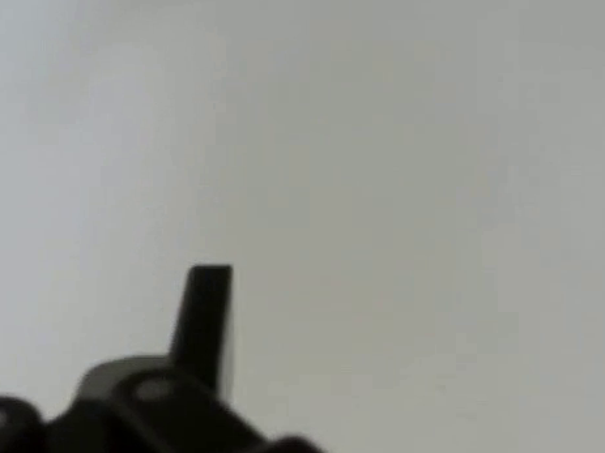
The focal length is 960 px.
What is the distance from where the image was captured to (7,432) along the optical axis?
107 mm

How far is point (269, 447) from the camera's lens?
0.099 metres

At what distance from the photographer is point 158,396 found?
4.56 inches

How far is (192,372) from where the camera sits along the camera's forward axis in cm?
12.6

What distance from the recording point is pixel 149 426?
0.110 m
